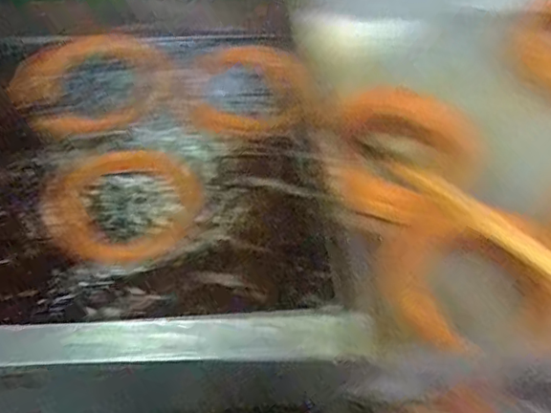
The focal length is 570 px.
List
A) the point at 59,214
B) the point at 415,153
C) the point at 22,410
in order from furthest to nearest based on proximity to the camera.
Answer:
the point at 22,410
the point at 59,214
the point at 415,153

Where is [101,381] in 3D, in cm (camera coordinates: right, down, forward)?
(-36.4, 36.8, 120.4)

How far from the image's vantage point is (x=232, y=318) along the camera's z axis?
0.578m

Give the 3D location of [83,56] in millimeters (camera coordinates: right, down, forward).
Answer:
(-290, -227, 868)

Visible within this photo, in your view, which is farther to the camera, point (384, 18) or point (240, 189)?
point (384, 18)

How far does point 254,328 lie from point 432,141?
296 mm

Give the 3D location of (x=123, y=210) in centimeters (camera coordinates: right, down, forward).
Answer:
(-19.4, 0.6, 73.4)

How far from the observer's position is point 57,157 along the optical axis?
784mm

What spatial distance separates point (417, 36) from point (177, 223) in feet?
1.802

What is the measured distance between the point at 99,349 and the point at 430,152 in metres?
0.420

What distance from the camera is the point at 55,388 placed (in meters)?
1.172

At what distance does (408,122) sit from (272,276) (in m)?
0.241

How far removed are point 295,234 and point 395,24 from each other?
46.4cm

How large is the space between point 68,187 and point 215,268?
236 mm

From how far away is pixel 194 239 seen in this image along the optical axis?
2.329ft

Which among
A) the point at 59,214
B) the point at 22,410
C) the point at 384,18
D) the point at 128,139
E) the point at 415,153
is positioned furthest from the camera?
the point at 22,410

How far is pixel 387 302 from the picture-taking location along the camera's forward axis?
0.621 meters

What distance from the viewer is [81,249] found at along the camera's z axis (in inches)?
29.09

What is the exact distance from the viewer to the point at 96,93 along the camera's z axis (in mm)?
872

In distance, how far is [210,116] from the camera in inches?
33.20

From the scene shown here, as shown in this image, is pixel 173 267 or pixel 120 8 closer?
pixel 173 267

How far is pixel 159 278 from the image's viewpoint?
69.4cm

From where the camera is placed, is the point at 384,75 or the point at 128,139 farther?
the point at 384,75
